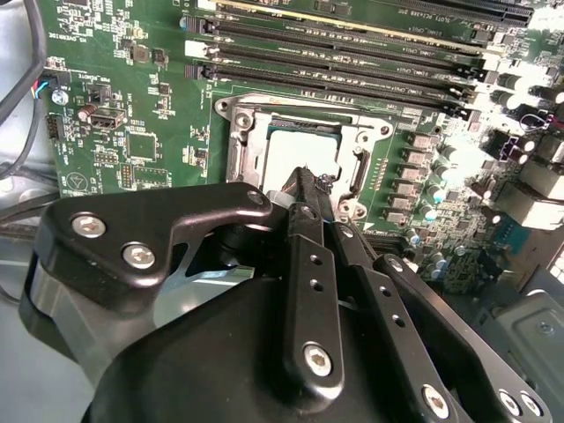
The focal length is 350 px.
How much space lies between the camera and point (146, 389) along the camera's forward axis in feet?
0.17

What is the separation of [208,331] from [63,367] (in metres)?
0.16

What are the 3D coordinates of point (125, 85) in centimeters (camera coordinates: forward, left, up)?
(18.6, 8.3, 6.6)

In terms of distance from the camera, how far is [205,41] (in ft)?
0.56

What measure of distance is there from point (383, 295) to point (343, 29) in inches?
5.54

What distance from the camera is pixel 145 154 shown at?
0.673 ft

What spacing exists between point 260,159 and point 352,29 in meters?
0.08

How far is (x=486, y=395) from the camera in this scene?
0.08m

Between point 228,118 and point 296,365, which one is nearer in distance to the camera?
point 296,365

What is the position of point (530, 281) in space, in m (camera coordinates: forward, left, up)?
(0.227, -0.164, -0.047)

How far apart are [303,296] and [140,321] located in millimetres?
34

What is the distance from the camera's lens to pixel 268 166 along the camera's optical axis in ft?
0.67

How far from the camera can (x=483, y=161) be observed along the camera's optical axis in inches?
8.58

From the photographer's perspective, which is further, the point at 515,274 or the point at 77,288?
the point at 515,274

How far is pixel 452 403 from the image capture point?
0.215 feet

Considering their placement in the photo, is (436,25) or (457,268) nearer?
(436,25)

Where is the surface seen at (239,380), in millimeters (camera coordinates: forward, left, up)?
(61, 7, -30)

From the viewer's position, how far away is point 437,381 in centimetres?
6.8

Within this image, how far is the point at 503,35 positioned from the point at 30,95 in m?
0.26

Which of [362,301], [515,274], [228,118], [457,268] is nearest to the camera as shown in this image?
[362,301]

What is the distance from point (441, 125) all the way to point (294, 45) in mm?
98

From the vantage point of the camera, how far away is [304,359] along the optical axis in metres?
0.06

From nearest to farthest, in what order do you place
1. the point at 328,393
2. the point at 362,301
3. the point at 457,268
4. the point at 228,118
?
the point at 328,393, the point at 362,301, the point at 228,118, the point at 457,268
